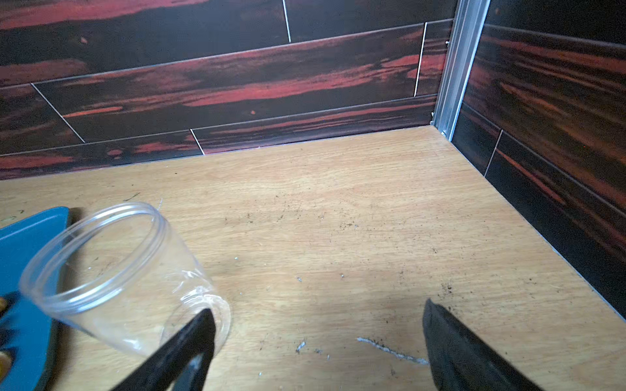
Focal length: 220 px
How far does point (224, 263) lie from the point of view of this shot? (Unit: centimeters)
24.6
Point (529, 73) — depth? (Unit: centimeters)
27.4
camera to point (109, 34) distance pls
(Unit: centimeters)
34.9
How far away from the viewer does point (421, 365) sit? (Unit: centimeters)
16.0
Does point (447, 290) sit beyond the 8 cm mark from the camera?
Yep
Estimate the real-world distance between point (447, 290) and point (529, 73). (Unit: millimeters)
277
